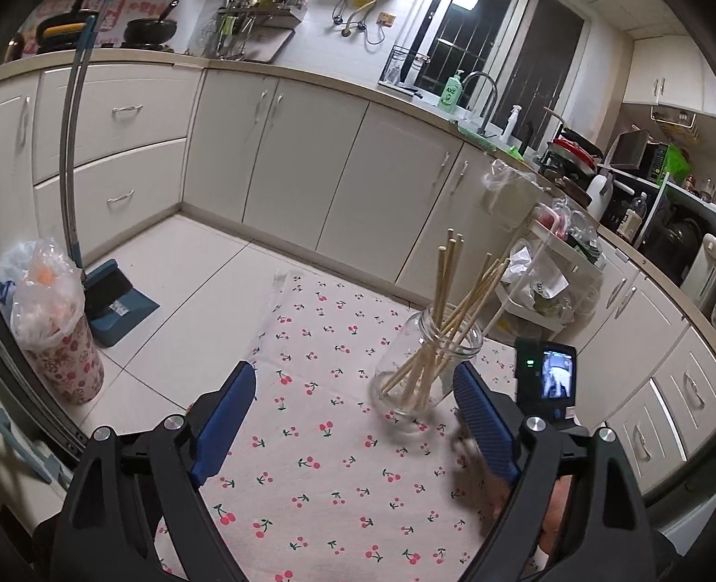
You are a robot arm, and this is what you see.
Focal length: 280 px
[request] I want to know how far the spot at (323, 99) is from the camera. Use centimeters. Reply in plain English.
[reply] The spot at (323, 99) has a depth from the camera of 86.9 centimeters.
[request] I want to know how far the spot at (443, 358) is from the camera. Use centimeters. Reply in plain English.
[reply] The spot at (443, 358) has a depth from the camera of 25.3 centimeters.
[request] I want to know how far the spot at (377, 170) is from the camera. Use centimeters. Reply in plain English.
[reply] The spot at (377, 170) has a depth from the camera of 99.5 centimeters.
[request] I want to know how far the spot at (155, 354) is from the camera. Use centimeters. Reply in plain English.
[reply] The spot at (155, 354) has a depth from the camera of 63.5 centimeters.
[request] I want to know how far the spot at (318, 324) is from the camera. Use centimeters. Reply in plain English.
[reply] The spot at (318, 324) has a depth from the camera of 35.7 centimeters.
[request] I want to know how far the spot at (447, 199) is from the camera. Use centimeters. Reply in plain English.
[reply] The spot at (447, 199) has a depth from the camera of 100.1 centimeters.
